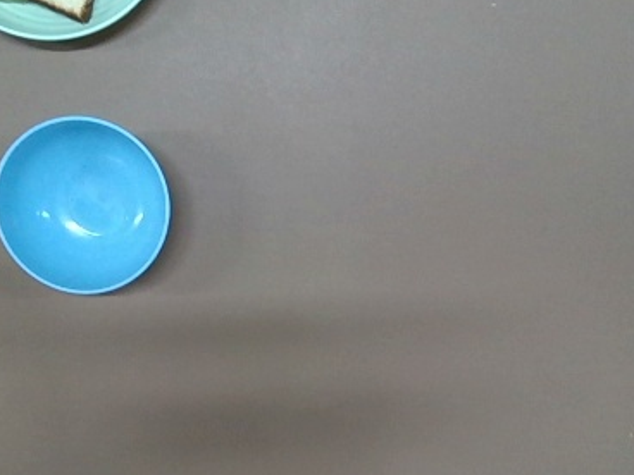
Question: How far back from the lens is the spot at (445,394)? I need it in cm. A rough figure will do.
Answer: ~59 centimeters

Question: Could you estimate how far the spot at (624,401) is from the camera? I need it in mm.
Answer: ~601 millimeters

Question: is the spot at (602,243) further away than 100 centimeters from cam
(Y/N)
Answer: N

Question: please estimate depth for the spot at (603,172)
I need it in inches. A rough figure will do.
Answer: ~23 inches

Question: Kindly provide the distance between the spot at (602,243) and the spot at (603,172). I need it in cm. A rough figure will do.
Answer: ~6 centimeters

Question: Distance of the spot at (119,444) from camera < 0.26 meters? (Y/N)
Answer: N

